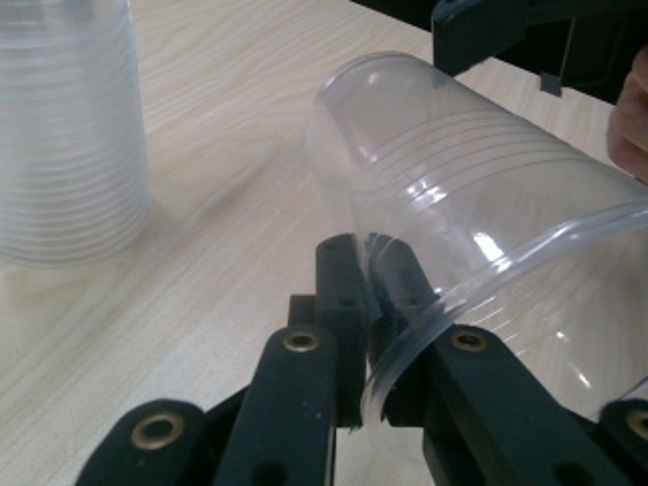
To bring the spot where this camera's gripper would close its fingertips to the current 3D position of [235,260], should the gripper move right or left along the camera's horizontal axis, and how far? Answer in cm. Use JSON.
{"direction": "left", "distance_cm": 4.9}

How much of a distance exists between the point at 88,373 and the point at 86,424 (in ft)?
0.06

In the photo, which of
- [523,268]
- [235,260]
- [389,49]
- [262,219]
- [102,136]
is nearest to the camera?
[523,268]

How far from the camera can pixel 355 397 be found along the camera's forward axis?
0.264 feet

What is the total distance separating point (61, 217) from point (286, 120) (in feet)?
0.53

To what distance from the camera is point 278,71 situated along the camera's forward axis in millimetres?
335

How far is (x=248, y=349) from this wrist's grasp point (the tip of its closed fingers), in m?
0.08

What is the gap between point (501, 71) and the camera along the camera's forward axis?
42.4 cm

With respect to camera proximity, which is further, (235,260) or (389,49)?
(389,49)

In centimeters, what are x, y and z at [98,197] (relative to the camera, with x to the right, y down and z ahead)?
(-8.7, -1.8, 16.8)

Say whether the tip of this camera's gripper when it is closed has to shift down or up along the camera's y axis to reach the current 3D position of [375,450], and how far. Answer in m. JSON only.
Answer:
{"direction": "down", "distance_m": 0.066}

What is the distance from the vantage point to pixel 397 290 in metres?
0.08

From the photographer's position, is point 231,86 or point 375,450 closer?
point 375,450

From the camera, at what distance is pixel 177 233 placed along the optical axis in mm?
205

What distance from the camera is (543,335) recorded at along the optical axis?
16.1 centimetres

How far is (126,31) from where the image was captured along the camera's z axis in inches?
5.88

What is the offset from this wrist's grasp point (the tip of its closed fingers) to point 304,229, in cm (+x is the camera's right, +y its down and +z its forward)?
(-1.8, -1.4, 11.1)

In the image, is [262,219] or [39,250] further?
[262,219]

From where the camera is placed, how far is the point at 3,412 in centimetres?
13.9

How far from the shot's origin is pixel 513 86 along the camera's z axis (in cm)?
40.6

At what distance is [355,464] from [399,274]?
0.312 feet

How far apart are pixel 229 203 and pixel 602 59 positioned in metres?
0.17

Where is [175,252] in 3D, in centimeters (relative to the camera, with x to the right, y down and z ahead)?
(-6.7, 0.4, 19.8)

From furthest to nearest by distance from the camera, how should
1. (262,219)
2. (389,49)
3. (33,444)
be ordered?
1. (389,49)
2. (262,219)
3. (33,444)

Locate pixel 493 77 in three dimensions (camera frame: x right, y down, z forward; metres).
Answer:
(0.157, -0.153, 0.409)

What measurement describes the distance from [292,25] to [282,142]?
191mm

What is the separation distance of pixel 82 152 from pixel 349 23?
14.03 inches
